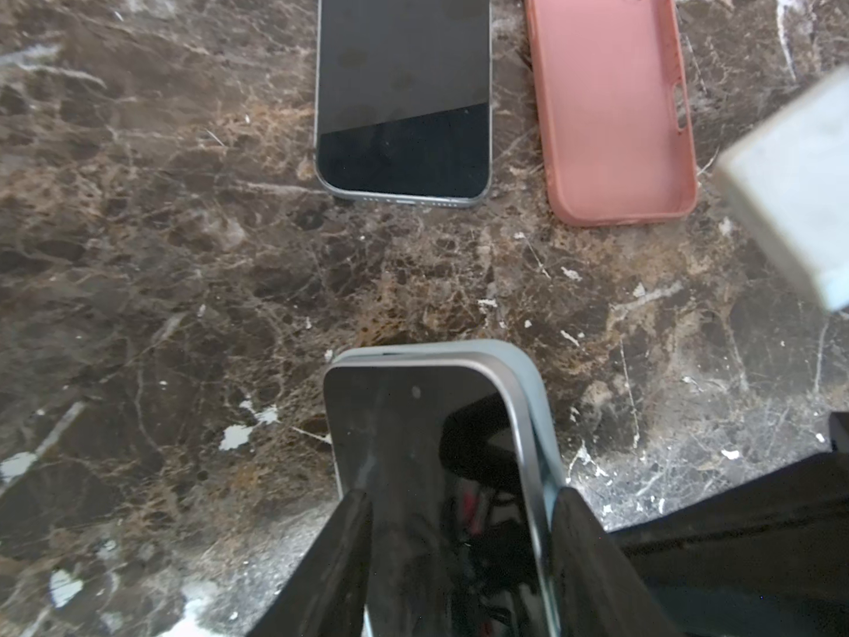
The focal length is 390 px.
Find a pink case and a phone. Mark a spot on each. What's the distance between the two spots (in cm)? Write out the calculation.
Pink case: pixel (609, 66), depth ≈ 19.0 cm
Phone: pixel (402, 56), depth ≈ 16.2 cm
Offset across the image ≈ 9.7 cm
Depth offset = 19.0 − 16.2 = 2.8 cm
Distance = √(offset across the image² + depth offset²) = √(9.7² + 2.8²) = 10.1 cm
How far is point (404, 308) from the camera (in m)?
0.159
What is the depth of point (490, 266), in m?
0.169
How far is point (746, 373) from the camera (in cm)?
19.4
